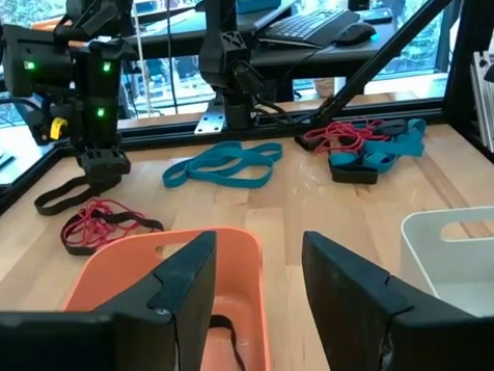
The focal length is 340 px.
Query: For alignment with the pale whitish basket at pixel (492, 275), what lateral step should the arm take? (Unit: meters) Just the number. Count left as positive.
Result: -0.215
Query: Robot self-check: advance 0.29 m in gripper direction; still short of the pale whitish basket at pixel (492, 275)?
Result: nope
